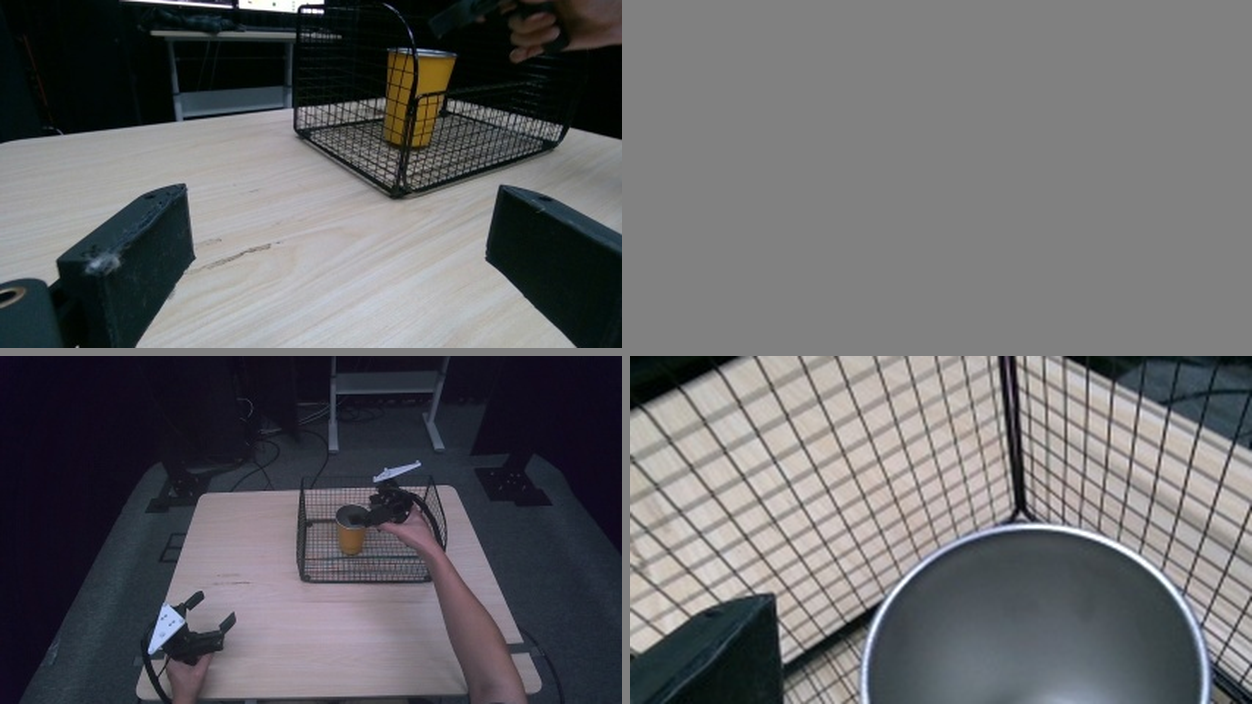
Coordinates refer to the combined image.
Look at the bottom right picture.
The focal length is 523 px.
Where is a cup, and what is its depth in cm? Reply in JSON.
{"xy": [1039, 681], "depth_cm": 19.2}
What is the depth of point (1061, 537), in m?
0.148
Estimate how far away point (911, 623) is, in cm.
15.1
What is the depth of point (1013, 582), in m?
0.165
